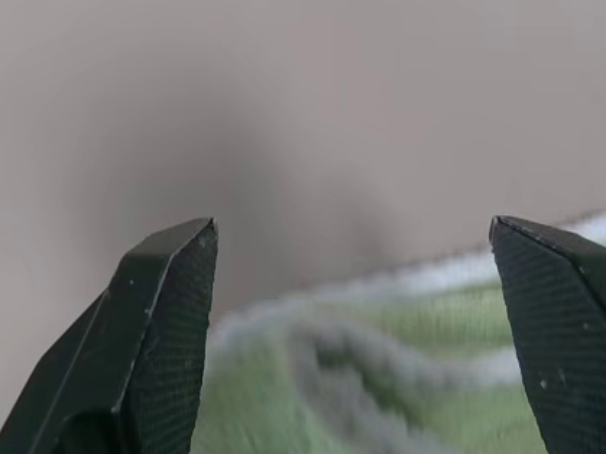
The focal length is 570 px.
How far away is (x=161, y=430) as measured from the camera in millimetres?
71

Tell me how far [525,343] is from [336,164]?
0.303 feet

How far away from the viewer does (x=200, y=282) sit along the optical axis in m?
0.091

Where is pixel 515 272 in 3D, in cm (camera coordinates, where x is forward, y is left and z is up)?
(9.6, -3.5, -0.8)

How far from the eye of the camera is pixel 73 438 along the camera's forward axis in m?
0.060

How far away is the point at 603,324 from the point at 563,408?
1.7 centimetres

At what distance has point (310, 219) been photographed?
164 millimetres

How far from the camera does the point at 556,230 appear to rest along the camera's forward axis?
0.093 metres

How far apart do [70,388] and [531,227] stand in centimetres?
7.2

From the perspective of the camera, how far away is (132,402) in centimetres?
6.3

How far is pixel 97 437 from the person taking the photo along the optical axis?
0.200ft

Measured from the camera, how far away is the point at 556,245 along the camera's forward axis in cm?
8.2

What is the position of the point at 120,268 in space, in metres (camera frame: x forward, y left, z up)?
(0.075, 0.024, -0.005)

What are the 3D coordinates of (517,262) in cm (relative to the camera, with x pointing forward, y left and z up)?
(9.6, -3.6, -0.6)

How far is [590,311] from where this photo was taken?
0.232 feet

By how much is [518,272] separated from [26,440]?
7.5 cm
